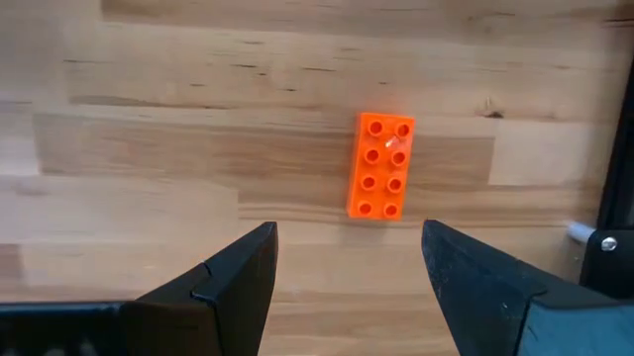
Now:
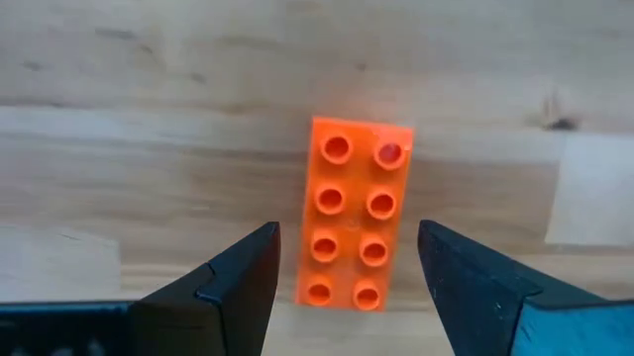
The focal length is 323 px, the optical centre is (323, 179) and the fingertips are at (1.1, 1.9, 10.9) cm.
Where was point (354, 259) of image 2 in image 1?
[384, 188]
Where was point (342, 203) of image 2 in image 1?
[378, 157]
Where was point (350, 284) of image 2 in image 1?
[382, 203]
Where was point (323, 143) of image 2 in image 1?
[369, 125]
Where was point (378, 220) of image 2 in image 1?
[397, 166]
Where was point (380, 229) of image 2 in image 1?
[398, 172]
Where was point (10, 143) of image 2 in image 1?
[176, 131]
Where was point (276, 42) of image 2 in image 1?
[336, 70]
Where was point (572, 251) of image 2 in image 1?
[504, 189]
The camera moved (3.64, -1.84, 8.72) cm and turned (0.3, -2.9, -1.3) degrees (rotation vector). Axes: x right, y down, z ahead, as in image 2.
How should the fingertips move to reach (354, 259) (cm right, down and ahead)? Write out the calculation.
Same point in image 1: (384, 188)
Lens distortion: small
Corrected for the turn = (384, 188) rotated by (-0.3, 2.9, 1.3) degrees = (401, 191)
Disparity in y = 191 - 259 = -68 px
Pixels from centre = 191 - 179 = 12 px
Depth = (focal length × move down - pixels from centre × move ahead) / disparity = (323 × (-1.84) - 12 × 8.72) / (-68) = (-594.32 - 104.64) / (-68) = -698.96 / (-68) = 10.3 cm
Right of the camera = (x - centre x) × depth / focal length = (354 - 323) × 10.3 / 323 = 1.0 cm
Down from the camera = (y - centre y) × depth / focal length = (259 - 179) × 10.3 / 323 = 2.6 cm
Offset = (right, down, depth) - fingertips = (1.0, 2.6, 10.3) - (1.1, 1.9, 10.9) = (-0.1, 0.7, -0.6) cm
Would the fingertips close on that exact spot? yes
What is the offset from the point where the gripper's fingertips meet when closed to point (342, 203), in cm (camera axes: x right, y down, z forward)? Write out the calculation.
Same point in image 1: (378, 157)
Lens distortion: small
Corrected for the turn = (378, 157) rotated by (-0.3, 2.9, 1.3) degrees = (395, 160)
Disparity in x = 395 - 342 = 53 px
Pixels from centre = 395 - 323 = 72 px
Depth = (focal length × move right - pixels from centre × move ahead) / disparity = (323 × 3.64 - 72 × 8.72) / 53 = (1175.72 - 627.84) / 53 = 547.88 / 53 = 10.3 cm
Right of the camera = (x - centre x) × depth / focal length = (342 - 323) × 10.3 / 323 = 0.6 cm
Down from the camera = (y - centre y) × depth / focal length = (203 - 179) × 10.3 / 323 = 0.8 cm
Offset = (right, down, depth) - fingertips = (0.6, 0.8, 10.3) - (1.1, 1.9, 10.9) = (-0.5, -1.1, -0.6) cm
Would the fingertips close on that exact spot? maybe
